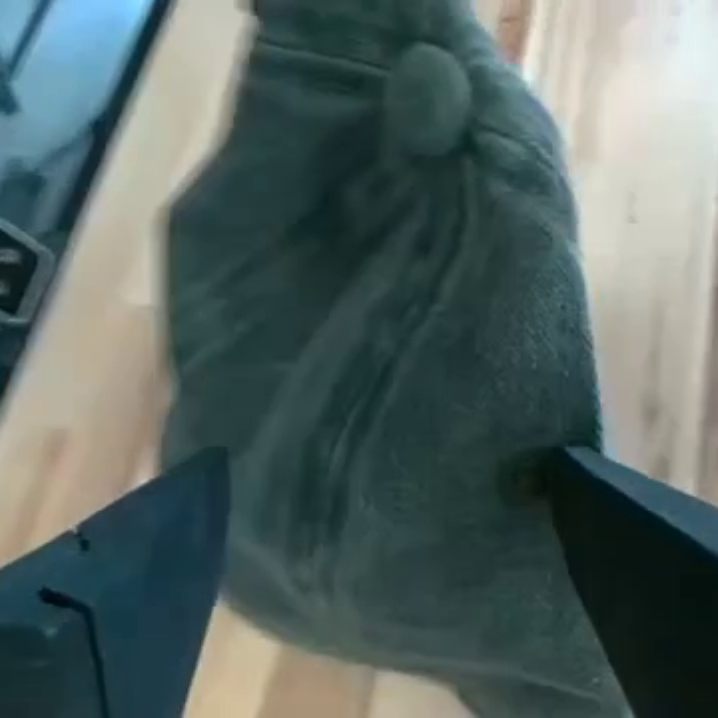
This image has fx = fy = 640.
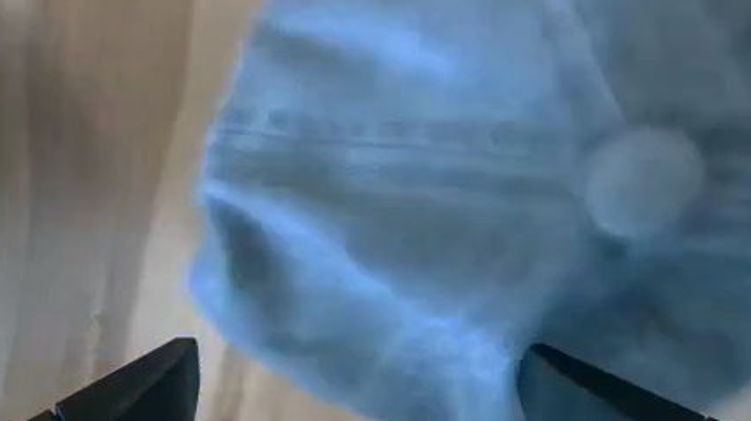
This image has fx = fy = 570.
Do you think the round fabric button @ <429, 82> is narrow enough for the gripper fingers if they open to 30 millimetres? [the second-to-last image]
Yep.
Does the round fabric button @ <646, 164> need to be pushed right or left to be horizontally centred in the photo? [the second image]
left
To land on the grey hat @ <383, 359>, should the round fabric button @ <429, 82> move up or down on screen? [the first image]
down
